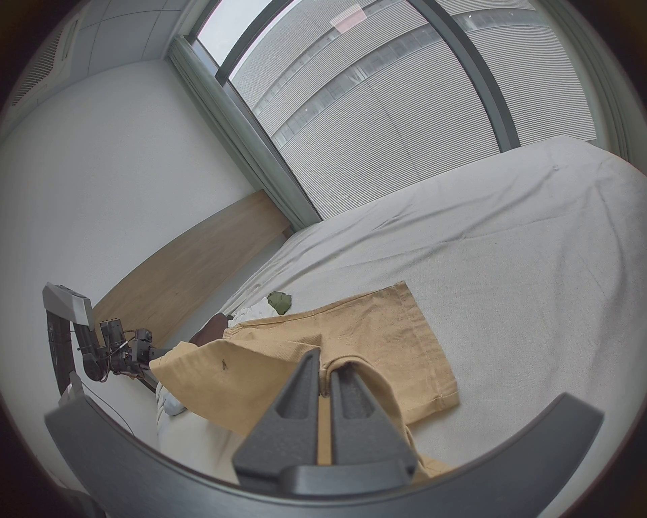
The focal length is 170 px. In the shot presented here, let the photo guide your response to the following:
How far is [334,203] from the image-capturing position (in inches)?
50.38

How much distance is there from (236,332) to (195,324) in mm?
664

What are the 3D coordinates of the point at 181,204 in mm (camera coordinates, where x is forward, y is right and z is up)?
(921, -927, 362)

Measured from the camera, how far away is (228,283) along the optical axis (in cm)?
102.3

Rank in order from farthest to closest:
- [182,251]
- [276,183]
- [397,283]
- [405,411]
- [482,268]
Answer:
[276,183] > [182,251] > [397,283] > [482,268] > [405,411]

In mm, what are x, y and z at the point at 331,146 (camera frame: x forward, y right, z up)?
(1039, 57, 757)

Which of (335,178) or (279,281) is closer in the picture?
(279,281)

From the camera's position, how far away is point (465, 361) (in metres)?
0.150

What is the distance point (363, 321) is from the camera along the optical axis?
303mm

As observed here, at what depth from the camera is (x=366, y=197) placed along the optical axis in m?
1.140

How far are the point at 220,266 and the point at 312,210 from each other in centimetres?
78.7

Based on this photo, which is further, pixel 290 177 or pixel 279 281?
pixel 290 177

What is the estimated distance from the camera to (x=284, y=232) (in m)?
1.477

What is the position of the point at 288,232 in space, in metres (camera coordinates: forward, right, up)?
(1.492, -0.292, 0.237)

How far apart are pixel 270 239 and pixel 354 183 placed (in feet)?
2.421

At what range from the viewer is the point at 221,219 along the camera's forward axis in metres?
1.060

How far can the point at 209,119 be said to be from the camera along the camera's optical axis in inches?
42.02

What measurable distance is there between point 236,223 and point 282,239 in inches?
16.61

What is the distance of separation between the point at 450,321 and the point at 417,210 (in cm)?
44.3

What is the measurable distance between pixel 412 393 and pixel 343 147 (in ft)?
4.036

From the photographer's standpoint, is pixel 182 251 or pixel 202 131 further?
pixel 202 131

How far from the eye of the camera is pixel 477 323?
0.570ft

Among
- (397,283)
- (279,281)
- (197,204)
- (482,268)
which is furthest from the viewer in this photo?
(197,204)
